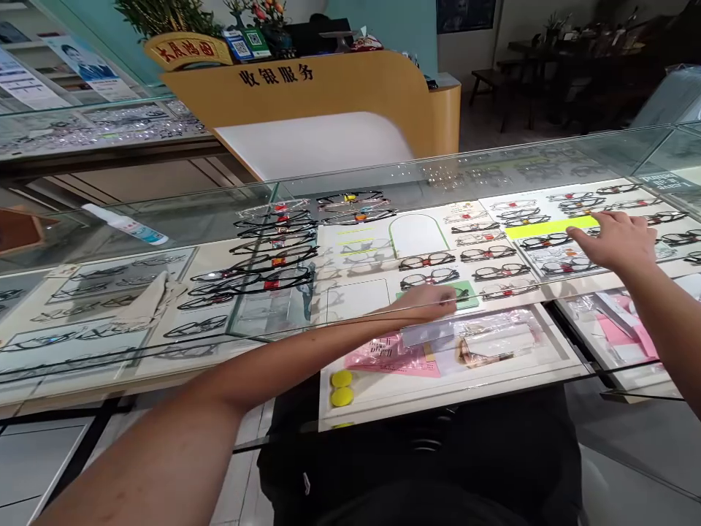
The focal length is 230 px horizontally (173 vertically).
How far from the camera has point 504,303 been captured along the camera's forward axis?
1.493 ft

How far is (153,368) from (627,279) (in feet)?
3.037

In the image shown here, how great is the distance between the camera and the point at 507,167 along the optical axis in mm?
747

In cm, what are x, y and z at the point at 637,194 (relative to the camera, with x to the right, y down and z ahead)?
(89.6, -29.5, 49.0)

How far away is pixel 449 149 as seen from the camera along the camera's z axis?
1499 millimetres

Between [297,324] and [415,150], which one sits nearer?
[297,324]

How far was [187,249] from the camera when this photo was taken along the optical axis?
37.49 inches

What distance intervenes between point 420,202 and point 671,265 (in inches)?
28.89

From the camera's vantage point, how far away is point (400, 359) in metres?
0.518

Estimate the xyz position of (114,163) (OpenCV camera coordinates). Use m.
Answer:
(-1.682, -1.016, 2.430)

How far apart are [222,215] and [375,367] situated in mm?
907

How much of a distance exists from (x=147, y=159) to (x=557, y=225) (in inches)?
107.62

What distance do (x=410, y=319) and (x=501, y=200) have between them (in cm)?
62.8

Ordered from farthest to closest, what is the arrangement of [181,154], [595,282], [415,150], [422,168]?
[181,154] > [415,150] > [422,168] > [595,282]

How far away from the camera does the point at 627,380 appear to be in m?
0.299

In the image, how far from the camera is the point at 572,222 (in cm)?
50.9

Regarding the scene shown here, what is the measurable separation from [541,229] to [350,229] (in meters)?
0.572

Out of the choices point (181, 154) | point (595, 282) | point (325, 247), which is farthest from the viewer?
point (181, 154)

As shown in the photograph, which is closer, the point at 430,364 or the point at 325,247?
the point at 430,364

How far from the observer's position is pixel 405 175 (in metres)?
0.912

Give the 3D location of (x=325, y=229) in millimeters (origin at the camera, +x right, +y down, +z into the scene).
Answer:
(-66, -142, 803)

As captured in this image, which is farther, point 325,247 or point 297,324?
point 325,247

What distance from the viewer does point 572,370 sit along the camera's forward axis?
0.342 m
